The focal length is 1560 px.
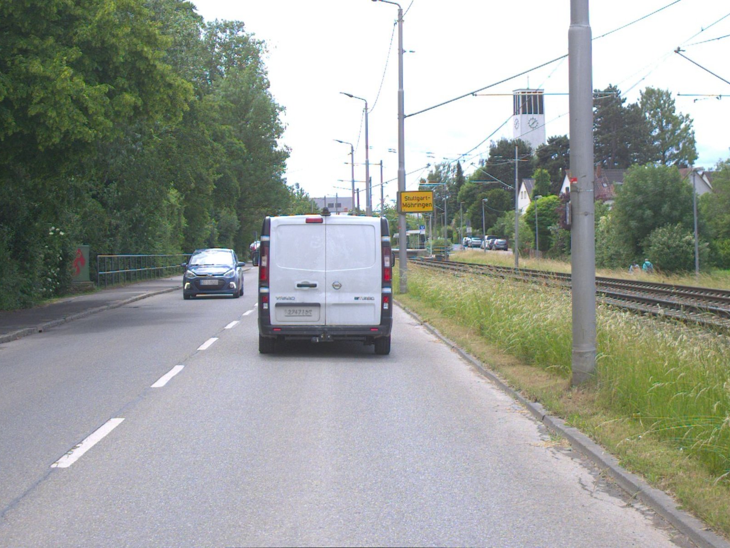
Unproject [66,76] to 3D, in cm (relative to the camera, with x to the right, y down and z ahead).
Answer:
(-580, -380, 3030)

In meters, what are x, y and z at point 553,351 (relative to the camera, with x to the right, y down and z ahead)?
(2.20, 0.90, 18.26)

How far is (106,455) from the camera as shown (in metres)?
11.5

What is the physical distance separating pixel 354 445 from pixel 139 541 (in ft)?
13.8

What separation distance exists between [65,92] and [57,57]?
140 cm

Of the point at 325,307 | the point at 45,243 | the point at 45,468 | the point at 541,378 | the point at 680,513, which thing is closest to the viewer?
the point at 680,513

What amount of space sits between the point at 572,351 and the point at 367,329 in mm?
4435

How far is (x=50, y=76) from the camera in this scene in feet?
99.2

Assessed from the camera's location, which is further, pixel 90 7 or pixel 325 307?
pixel 90 7

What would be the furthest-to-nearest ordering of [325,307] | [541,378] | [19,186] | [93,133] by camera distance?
[19,186] > [93,133] > [325,307] > [541,378]

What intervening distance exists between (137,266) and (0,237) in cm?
2695

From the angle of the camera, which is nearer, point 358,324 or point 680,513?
point 680,513

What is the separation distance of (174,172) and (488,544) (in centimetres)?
5426

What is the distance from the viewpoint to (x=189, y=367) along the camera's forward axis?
1945 cm

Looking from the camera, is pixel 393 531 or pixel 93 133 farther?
pixel 93 133

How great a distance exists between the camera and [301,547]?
8.12 m

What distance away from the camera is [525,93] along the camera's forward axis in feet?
152

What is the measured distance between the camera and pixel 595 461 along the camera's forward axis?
1157 centimetres

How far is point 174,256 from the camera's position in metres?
75.7

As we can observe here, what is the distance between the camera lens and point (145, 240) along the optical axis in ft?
219

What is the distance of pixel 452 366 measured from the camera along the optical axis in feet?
67.2

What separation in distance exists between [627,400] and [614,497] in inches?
140

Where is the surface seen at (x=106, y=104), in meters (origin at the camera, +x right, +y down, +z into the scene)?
(-5.14, -3.34, 31.00)
